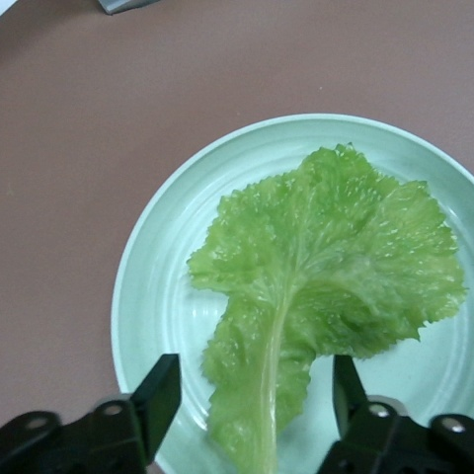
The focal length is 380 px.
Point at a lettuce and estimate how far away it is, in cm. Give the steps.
Location: (326, 268)
Endpoints: (202, 373), (424, 182)
Apparent size = √((424 − 202)² + (373 − 182)²) = 293 px
Physical size ≈ 14.5 cm
Depth = focal length × physical size ÷ apparent size = 380 × 14.5 ÷ 293 = 18.8 cm
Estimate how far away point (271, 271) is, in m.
0.19
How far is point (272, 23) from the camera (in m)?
0.26
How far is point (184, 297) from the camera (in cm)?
19.3
